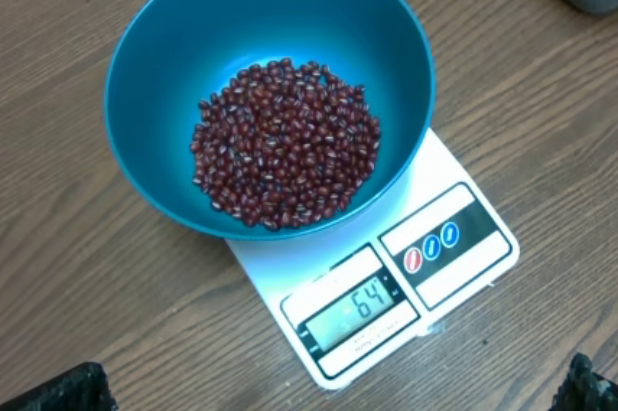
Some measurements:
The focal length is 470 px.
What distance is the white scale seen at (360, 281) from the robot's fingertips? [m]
0.19 metres, roughly.

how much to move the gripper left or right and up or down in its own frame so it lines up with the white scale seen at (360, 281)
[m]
The gripper should go 0.01 metres right and 0.09 metres down.

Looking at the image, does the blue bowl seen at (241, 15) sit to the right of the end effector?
no

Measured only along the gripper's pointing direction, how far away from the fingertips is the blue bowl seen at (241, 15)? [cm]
24 centimetres more.

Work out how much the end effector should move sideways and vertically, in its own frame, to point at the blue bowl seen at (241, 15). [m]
The in-plane displacement from the gripper axis to the blue bowl seen at (241, 15) amounts to 0.06 metres left and 0.06 metres up.

